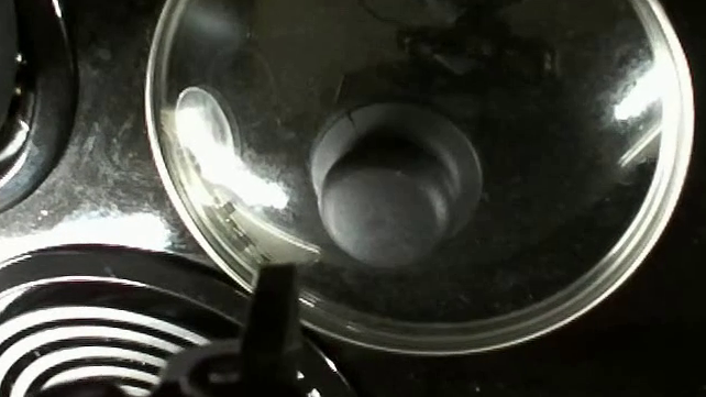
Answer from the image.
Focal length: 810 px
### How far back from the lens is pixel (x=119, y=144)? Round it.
Depth: 13 in.

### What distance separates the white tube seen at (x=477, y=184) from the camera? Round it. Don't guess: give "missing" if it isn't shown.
missing

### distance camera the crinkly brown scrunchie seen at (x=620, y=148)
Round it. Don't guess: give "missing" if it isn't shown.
missing

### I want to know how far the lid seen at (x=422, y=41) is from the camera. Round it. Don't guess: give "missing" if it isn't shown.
Its depth is about 11 in.

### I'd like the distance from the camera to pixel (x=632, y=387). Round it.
The depth is 14 in.

